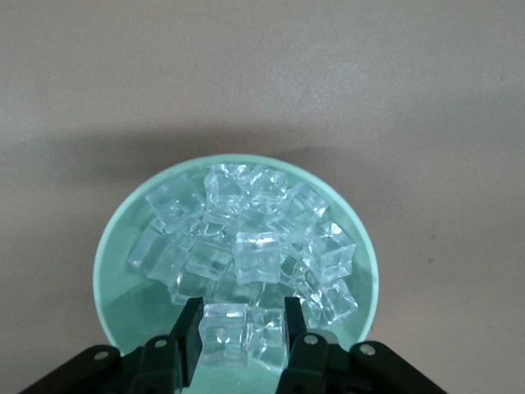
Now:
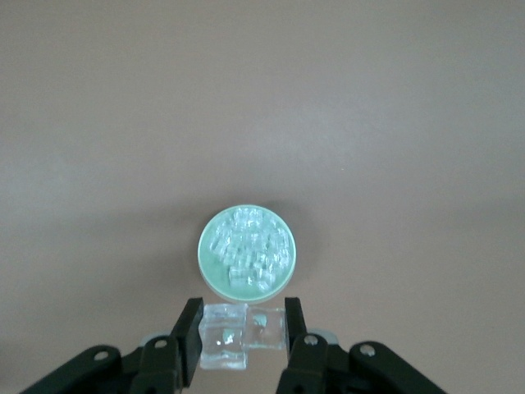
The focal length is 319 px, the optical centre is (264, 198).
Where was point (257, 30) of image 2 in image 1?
out of view
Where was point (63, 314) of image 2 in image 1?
out of view
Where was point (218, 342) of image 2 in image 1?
moved
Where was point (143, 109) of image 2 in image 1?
out of view
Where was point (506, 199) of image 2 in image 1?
out of view
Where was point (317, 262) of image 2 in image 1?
[395, 295]
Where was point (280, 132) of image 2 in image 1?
out of view
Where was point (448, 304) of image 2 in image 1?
out of view
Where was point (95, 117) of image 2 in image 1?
out of view
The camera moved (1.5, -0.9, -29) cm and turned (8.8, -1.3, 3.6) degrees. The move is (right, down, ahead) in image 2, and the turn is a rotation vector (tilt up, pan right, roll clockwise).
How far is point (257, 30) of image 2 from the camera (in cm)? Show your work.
Same point in image 1: out of view, so can't triangulate
Estimated depth: about 45.3 cm
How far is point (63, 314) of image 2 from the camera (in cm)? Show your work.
Same point in image 1: out of view, so can't triangulate
Estimated depth: about 49.4 cm
